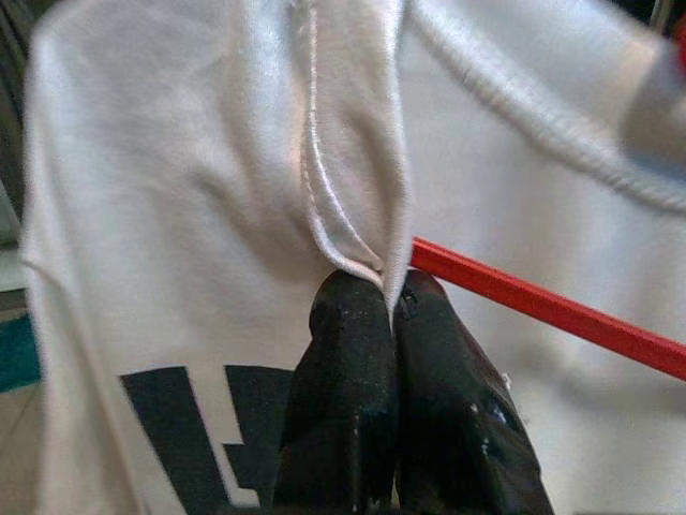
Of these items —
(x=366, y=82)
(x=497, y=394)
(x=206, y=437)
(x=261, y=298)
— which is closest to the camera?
(x=497, y=394)

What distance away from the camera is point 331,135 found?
0.090 meters

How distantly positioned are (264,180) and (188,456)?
16.6 cm

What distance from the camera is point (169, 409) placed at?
0.197 metres

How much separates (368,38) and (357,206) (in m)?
0.035

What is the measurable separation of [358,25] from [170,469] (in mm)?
220

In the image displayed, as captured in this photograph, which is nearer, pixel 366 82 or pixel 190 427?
pixel 366 82

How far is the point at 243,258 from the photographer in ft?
0.388

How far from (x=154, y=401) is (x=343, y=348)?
169 millimetres

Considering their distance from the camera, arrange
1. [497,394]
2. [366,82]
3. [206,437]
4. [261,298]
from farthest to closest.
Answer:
[206,437], [261,298], [366,82], [497,394]

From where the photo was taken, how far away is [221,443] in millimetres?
194

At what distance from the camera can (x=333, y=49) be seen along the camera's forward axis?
9.0 cm

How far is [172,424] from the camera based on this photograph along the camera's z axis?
202mm

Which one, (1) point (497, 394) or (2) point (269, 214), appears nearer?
(1) point (497, 394)

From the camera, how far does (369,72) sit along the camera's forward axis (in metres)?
0.087

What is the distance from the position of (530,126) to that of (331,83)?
0.151 feet

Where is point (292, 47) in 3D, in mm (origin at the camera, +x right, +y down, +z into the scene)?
(-12, -46, 93)

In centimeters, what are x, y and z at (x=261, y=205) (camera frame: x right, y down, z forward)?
(-2.1, -1.3, 10.4)

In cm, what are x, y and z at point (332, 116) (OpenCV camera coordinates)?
(-0.3, -3.0, 9.0)

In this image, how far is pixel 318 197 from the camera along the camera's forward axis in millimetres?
88

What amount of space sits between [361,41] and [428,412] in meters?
0.072

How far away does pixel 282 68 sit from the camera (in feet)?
0.312

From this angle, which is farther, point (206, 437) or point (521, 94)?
point (206, 437)
